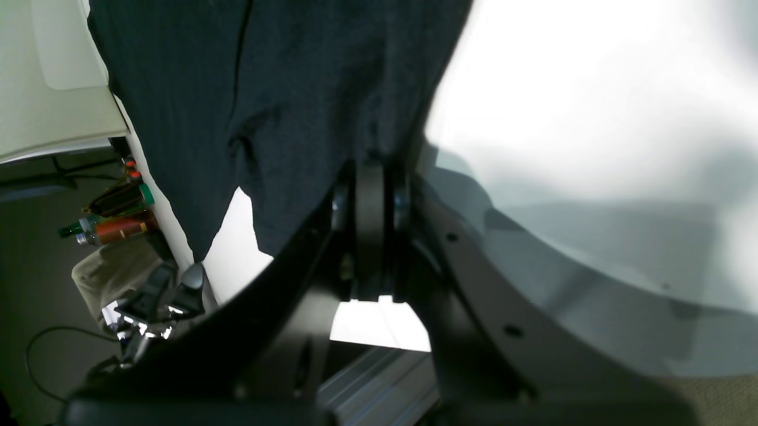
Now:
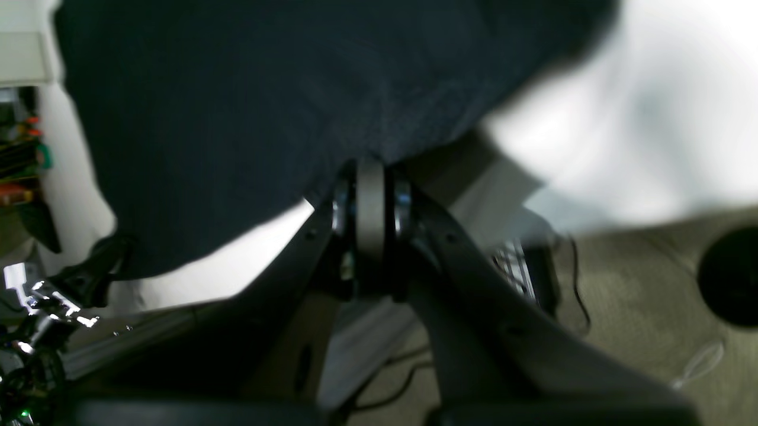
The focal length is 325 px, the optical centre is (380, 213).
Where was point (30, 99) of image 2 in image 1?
[124, 148]
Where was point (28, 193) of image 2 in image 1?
[143, 224]
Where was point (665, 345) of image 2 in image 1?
out of view
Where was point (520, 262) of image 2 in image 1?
hidden
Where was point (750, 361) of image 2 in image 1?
out of view
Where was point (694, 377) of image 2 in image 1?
out of view
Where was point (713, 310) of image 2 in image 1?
out of view
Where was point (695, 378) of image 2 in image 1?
out of view
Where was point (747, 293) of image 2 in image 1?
out of view
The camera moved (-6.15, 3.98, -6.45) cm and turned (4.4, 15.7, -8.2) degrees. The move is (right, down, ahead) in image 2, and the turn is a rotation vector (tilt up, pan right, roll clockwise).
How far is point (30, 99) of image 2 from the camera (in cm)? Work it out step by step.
Match in image 1: (124, 148)
Lens distortion: too large to triangulate
Depth ≈ 68.0 cm
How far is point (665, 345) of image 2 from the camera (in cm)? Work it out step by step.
Match in image 1: out of view, so can't triangulate
Depth ≈ 73.6 cm
